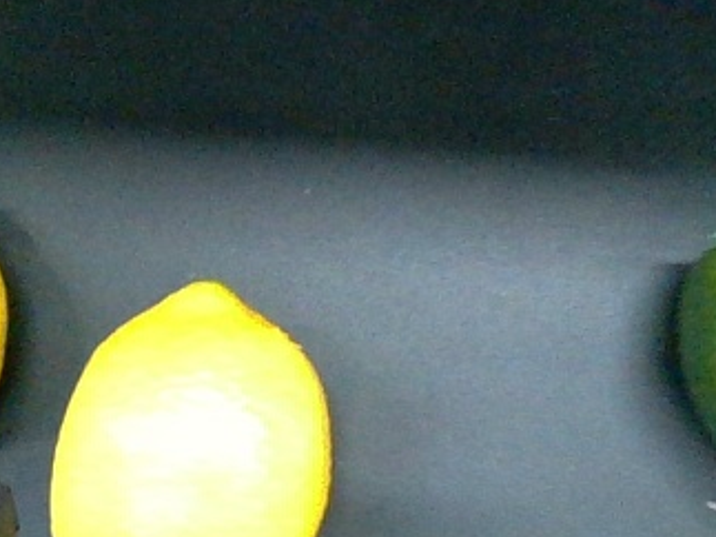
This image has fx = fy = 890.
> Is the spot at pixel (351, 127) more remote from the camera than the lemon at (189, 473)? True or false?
true
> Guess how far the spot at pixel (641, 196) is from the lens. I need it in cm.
Roughly 24.6 centimetres.
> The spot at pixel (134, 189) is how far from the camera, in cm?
About 25.6 centimetres.
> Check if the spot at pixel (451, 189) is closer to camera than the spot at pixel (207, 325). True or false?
false
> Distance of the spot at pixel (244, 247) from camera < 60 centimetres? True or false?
true
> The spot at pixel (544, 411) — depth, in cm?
That's 23.9 centimetres.
